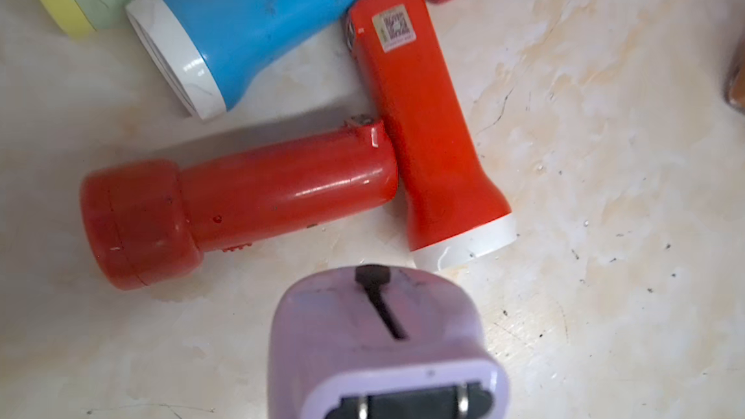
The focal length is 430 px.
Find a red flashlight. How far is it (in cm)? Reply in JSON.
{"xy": [161, 215], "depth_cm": 15.9}
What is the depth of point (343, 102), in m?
0.212
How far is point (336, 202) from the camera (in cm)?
18.2
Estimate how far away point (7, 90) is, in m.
0.184
